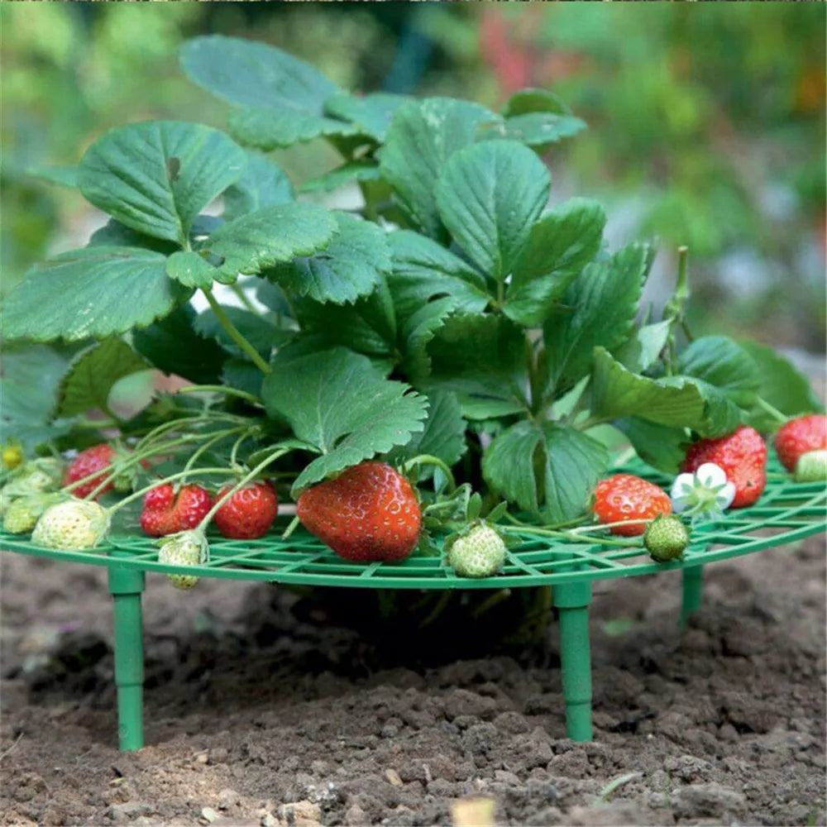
camera to the spot at <31, 295> distance pls
Give it in inches. Return JSON.
Answer: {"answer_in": 26.2}
Based on this photo, what's the distance between the green strawberry leaf @ <264, 89> and the spot at <791, 483> in inches? Return JSON.
Answer: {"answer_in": 11.0}
I want to know how far the small green strawberry @ <71, 525> is from the camera. Give it in inches. Return JSON.
Answer: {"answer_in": 26.0}
How far is it from the rack leg @ <129, 655> over to the ripe red strawberry @ <364, 513> in inches? Return JSON.
Answer: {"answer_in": 4.4}
